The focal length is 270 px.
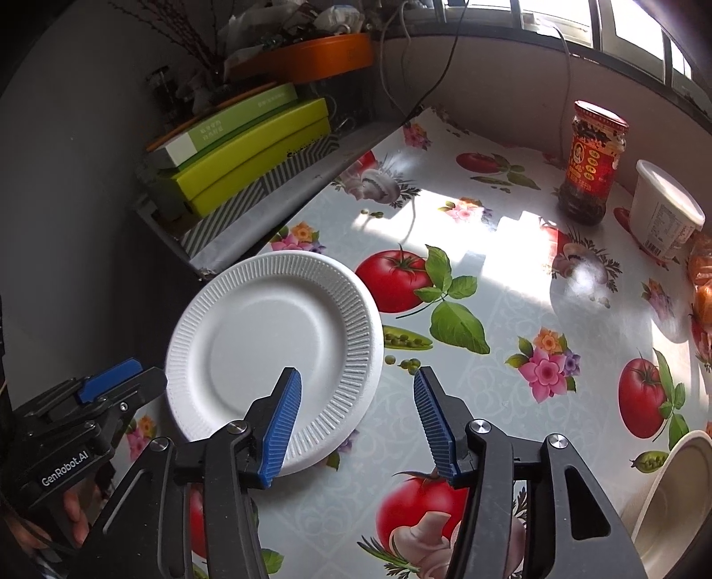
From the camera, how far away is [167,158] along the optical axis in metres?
0.274

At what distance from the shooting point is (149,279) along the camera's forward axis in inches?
23.74

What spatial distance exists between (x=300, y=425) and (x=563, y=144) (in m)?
0.544

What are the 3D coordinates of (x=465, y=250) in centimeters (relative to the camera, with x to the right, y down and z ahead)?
(10.0, -4.8, 23.3)

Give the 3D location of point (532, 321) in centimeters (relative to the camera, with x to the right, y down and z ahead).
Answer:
(13.6, 1.4, 17.8)

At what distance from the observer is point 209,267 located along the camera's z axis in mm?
307

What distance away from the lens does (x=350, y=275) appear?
20.7 cm

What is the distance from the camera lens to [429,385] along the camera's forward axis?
100 millimetres

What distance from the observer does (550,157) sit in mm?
322

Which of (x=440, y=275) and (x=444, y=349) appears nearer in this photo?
(x=444, y=349)

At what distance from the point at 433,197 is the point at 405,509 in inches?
11.78

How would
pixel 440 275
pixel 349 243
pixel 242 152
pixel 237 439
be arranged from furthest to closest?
pixel 242 152 > pixel 349 243 > pixel 440 275 > pixel 237 439

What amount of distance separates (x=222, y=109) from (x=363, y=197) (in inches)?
11.11

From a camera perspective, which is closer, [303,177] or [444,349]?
[444,349]

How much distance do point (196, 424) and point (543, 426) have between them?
9.61 inches

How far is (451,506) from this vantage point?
0.396ft

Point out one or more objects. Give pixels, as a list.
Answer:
- white tub (665, 209)
- white bowl (673, 491)
- red-labelled jar (591, 165)

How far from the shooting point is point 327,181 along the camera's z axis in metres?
0.392
